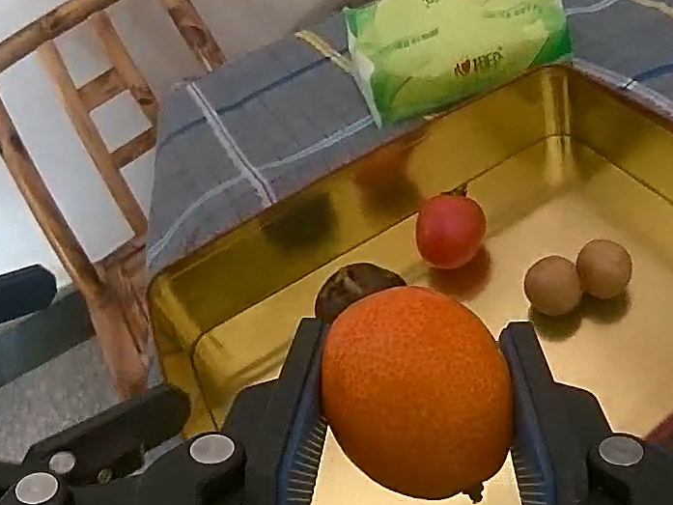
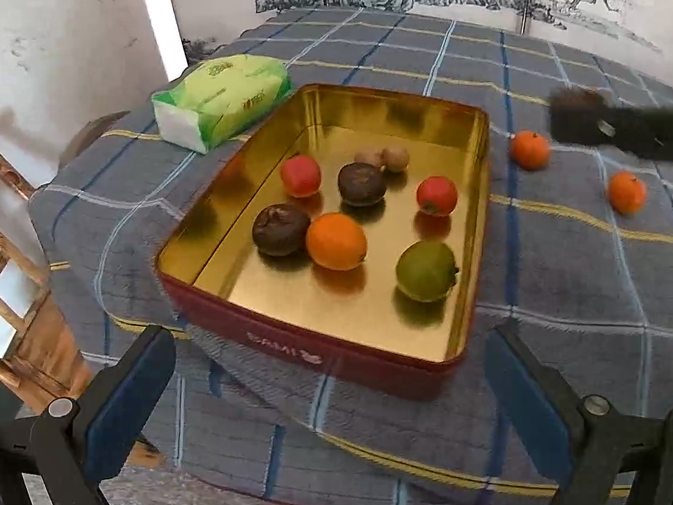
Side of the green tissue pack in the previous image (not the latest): right.
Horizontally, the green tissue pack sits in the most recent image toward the left.
